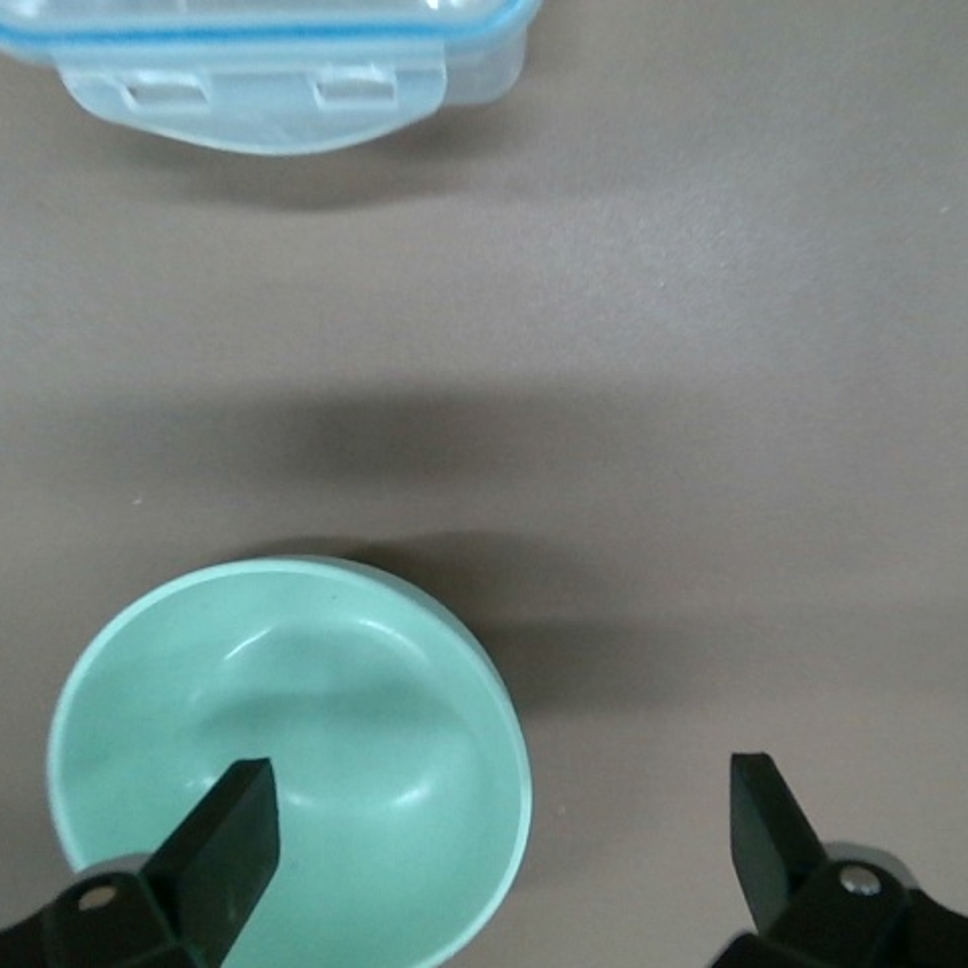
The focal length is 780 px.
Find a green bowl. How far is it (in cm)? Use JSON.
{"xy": [323, 666], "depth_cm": 25.4}
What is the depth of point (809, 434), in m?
0.245
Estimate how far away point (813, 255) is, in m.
0.235
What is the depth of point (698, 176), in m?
0.232
